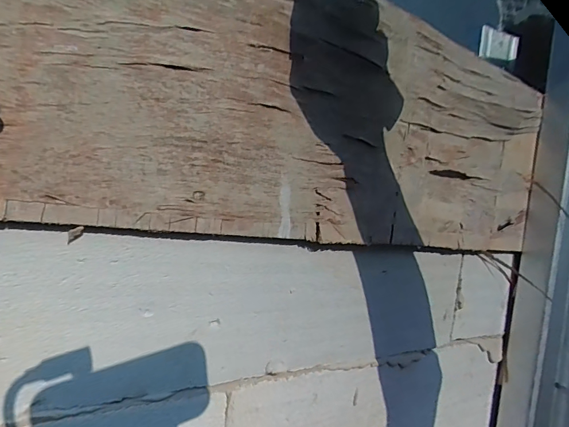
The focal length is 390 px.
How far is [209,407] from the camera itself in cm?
28.3

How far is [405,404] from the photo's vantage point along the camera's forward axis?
0.410m

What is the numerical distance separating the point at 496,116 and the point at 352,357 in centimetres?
29.4

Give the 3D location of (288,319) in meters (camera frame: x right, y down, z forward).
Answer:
(0.003, 0.086, 0.318)

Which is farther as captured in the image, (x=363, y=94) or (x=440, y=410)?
(x=440, y=410)

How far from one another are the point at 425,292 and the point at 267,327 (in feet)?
0.645

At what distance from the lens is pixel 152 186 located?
0.770 ft

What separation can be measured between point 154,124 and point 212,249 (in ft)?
0.306

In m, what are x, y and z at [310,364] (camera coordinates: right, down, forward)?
(0.022, 0.129, 0.334)

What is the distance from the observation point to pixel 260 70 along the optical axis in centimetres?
26.2

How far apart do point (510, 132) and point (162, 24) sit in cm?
39.5

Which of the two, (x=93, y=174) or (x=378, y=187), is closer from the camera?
(x=93, y=174)

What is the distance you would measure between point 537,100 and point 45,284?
1.830 feet

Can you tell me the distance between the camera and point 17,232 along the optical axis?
0.210m

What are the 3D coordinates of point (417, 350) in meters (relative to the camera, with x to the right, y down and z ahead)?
(0.142, 0.147, 0.418)

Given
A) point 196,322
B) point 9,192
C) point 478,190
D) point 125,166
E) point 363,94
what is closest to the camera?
point 9,192

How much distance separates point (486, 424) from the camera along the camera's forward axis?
0.518 metres

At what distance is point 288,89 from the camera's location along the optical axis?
27.6 centimetres

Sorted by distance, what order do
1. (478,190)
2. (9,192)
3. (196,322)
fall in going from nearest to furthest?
(9,192) < (196,322) < (478,190)

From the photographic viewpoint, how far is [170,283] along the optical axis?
10.20 inches

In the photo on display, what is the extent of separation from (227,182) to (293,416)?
0.683ft

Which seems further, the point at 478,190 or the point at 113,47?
the point at 478,190

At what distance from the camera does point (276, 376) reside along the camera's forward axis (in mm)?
315
